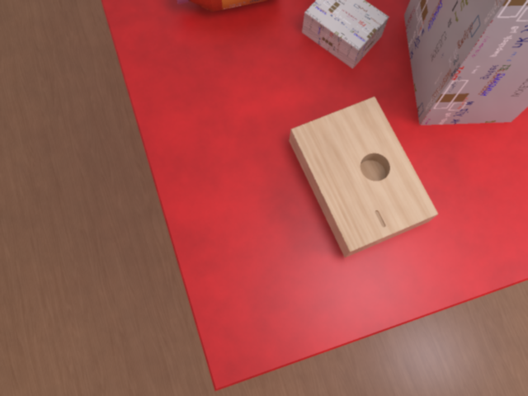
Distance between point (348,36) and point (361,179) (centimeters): 17.0
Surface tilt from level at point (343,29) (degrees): 0
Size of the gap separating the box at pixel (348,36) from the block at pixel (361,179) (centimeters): 5.6
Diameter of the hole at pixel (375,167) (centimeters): 3.2
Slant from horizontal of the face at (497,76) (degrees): 90
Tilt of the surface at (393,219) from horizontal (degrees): 0
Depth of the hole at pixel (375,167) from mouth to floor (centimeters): 2.1
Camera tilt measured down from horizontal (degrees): 73
